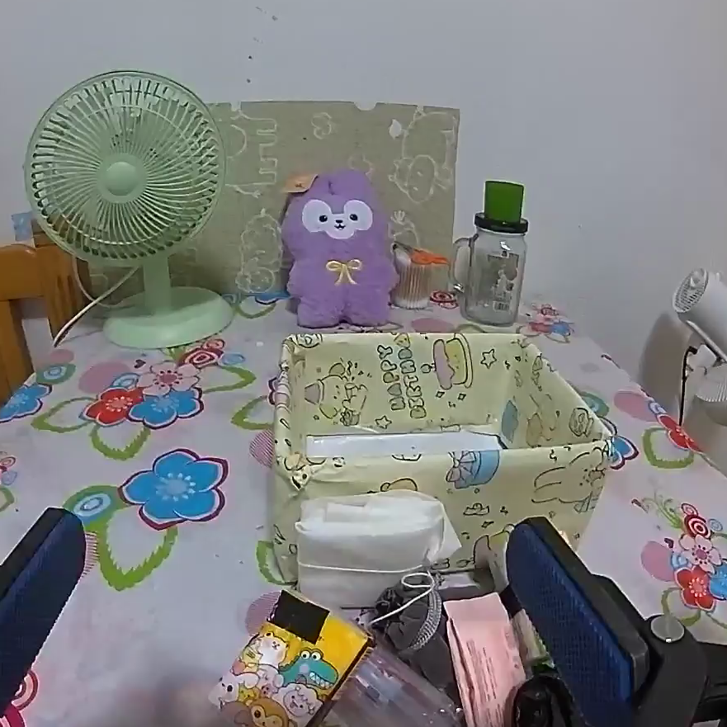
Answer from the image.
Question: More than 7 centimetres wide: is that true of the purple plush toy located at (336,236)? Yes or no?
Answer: Yes

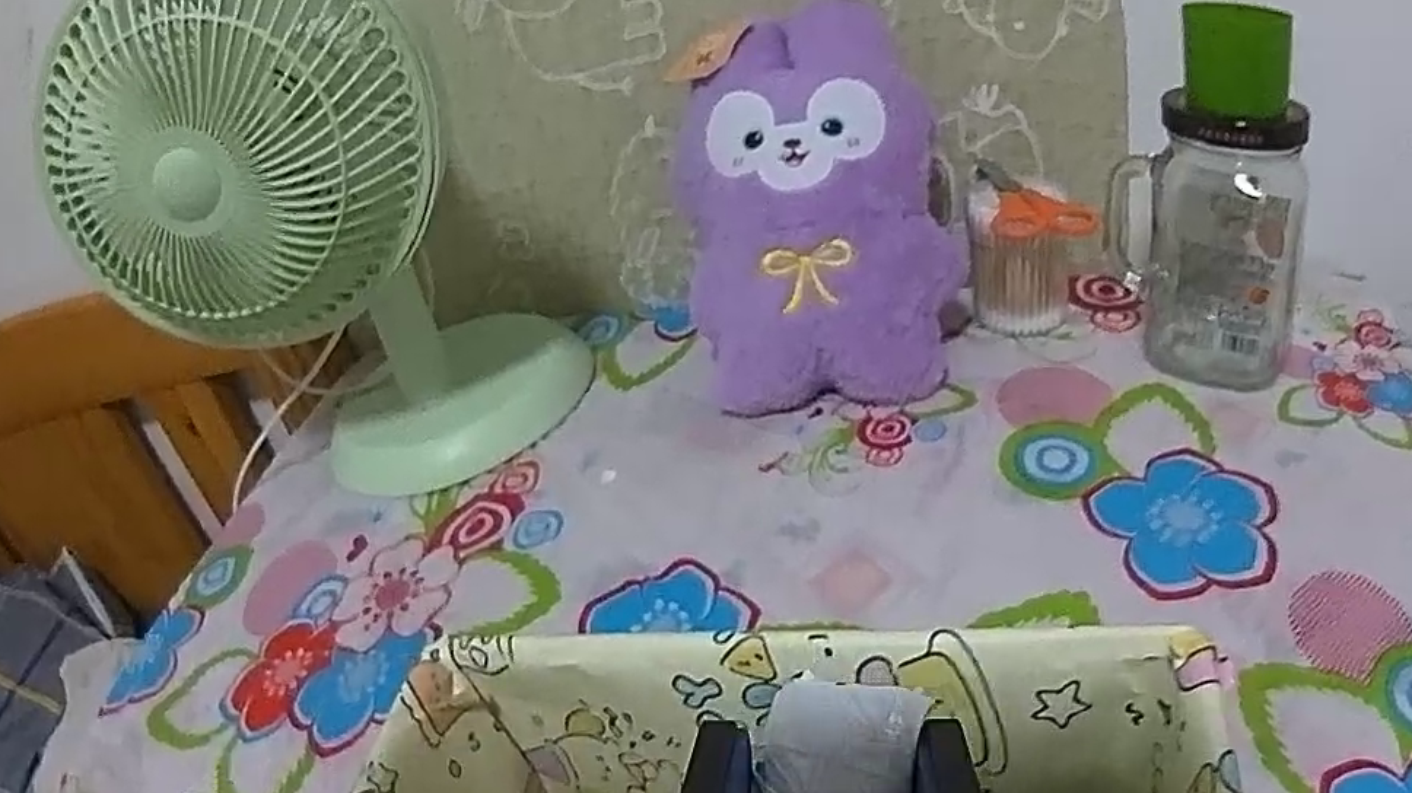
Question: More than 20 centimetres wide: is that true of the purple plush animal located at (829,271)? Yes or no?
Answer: No

